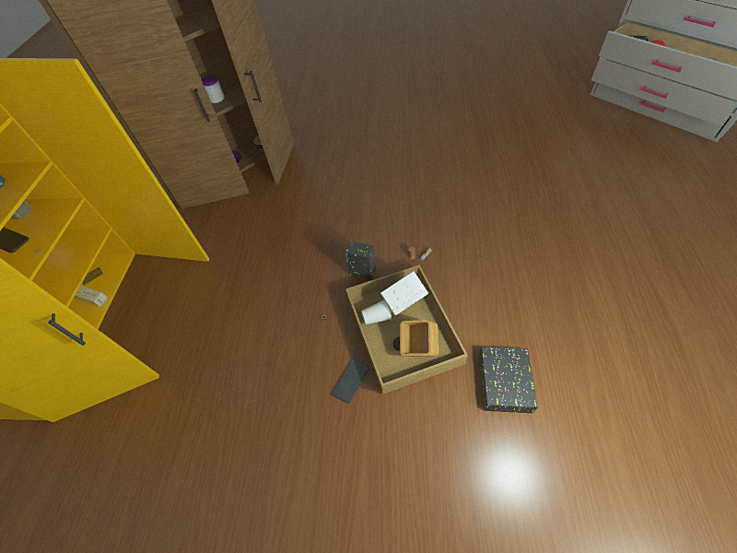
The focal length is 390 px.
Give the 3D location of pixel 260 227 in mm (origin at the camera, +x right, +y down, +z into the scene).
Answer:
(-498, -227, 1798)

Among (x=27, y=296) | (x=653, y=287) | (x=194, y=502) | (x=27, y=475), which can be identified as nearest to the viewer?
(x=27, y=296)

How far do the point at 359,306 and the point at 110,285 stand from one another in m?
1.072

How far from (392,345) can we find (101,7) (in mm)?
1448

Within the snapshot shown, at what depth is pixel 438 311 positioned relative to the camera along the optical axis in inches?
55.98

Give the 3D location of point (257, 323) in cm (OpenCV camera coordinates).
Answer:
(-42.6, 18.2, 149.9)

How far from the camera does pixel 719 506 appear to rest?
1.056 meters

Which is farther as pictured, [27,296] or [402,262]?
[402,262]

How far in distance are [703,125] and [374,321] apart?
1884 millimetres

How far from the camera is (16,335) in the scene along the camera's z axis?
3.298 ft

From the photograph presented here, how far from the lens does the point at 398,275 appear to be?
150.3 cm

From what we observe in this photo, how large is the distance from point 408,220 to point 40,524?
1.627m

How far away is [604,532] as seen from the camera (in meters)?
1.042

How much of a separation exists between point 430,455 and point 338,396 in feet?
1.123

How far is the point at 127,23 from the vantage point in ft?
4.215

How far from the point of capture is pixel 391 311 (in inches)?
58.30

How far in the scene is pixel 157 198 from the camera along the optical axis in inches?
55.38

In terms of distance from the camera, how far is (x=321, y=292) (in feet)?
5.120

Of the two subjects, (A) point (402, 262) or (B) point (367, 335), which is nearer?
(B) point (367, 335)

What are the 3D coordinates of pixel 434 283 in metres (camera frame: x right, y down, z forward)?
(0.260, 0.027, 1.545)

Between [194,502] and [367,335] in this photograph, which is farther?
[367,335]

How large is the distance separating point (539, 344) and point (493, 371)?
9.20 inches

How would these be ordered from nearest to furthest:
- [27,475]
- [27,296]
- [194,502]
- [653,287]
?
[27,296] < [194,502] < [27,475] < [653,287]
